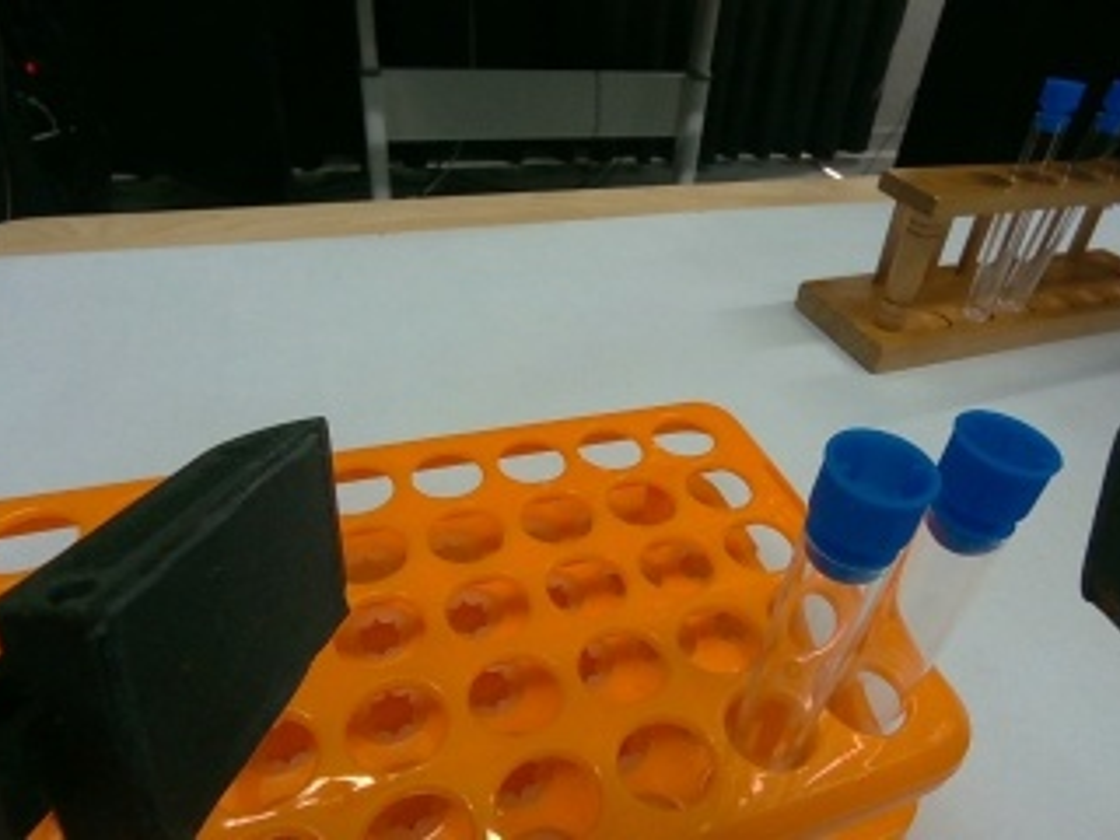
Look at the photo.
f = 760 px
Query: Which way does the test tube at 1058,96 slide in the picture if it's pulled toward the blue cap at 873,491, right or left? Return JSON.
Result: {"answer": "left"}
Query: Suppose the image is a map with north at the top. Is the test tube north of the blue cap at 873,491? Return JSON.
Result: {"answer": "yes"}
Query: Starting at the test tube in the picture, which horizontal direction leads away from the blue cap at 873,491, left or right? Return JSON.
Result: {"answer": "right"}
